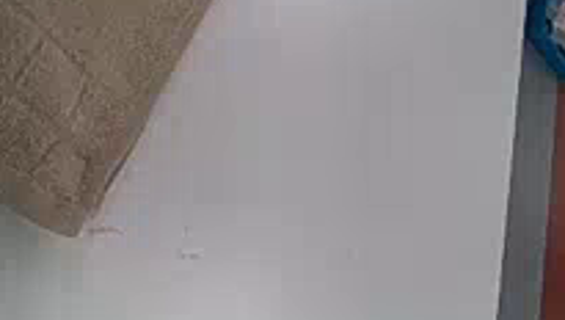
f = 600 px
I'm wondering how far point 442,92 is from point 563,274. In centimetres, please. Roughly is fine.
193
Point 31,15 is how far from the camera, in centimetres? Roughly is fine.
24
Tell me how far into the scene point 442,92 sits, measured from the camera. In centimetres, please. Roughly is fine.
44
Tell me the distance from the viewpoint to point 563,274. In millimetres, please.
2133
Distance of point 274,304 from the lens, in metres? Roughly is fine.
0.33
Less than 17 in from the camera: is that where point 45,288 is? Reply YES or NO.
YES
